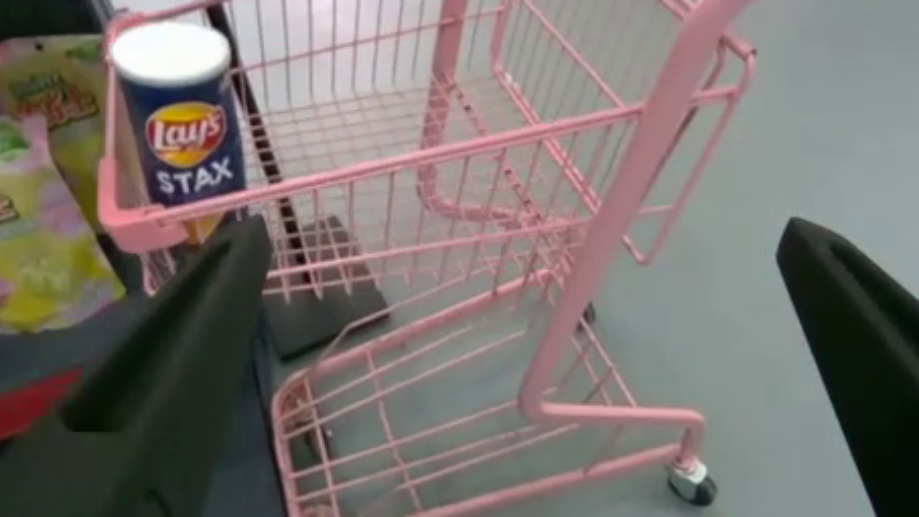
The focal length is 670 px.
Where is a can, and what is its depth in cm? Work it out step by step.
Position in the image: (169, 55)
Edges: (161, 23), (210, 196)
Size in the image = √((210 - 161)² + (196 - 23)²) = 180 px
Real size ≈ 11.6 cm
Distance from the camera = focal length · real size / size in the image = 670 · 11.6 / 180 = 43.2 cm
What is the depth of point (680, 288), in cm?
136.8
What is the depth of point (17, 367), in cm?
63.0
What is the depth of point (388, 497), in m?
1.049
